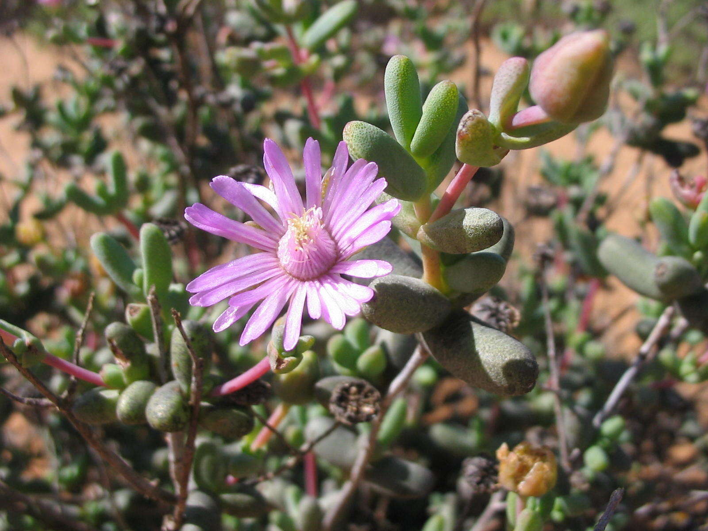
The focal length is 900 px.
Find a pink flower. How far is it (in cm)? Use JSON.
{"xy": [295, 242], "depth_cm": 13.6}
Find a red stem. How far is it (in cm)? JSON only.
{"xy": [305, 80], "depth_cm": 22.4}
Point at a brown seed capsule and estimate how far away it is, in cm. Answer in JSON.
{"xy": [527, 469], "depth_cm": 15.1}
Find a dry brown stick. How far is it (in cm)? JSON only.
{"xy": [553, 372], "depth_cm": 17.4}
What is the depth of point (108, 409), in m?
0.15
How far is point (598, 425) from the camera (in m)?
0.18
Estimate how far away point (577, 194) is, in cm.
26.8
